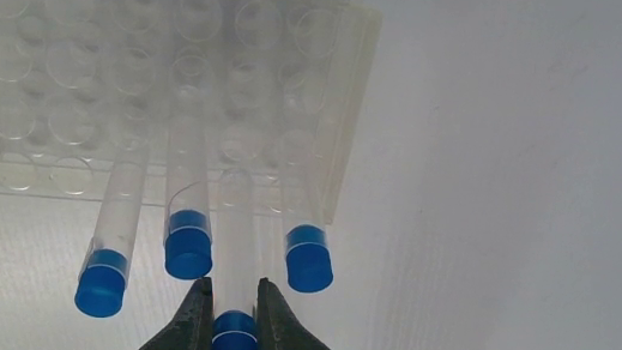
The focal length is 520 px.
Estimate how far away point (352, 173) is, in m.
0.224
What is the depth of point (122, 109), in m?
0.200
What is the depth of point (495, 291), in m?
0.265
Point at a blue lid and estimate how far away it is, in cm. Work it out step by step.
Location: (102, 279)
Opposite edges: (94, 316), (110, 250)
Size in pixels = sqrt((110 - 94)^2 + (316 - 250)^2) = 68 px
Physical size: about 1.9 cm
Distance = focal length * physical size / size in pixels = 520 * 1.9 / 68 = 14.5 cm
